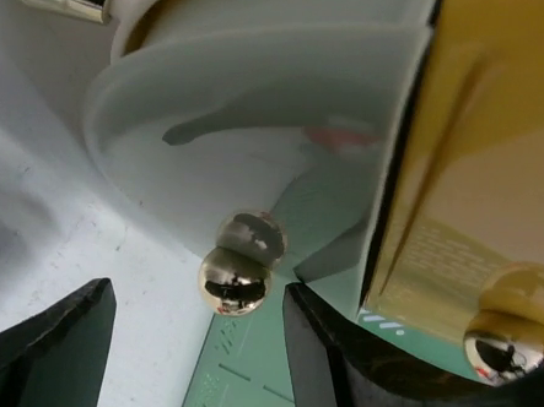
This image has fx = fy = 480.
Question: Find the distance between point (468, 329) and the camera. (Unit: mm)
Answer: Estimated at 125 mm.

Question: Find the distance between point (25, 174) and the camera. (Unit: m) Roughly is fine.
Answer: Depth: 0.13 m.

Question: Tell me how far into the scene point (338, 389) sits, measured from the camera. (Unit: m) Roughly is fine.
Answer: 0.08 m, roughly.

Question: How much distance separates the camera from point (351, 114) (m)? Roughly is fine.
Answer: Its depth is about 0.07 m.

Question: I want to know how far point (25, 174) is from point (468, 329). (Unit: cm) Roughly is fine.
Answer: roughly 13 cm

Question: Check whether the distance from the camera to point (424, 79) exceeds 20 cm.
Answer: No.

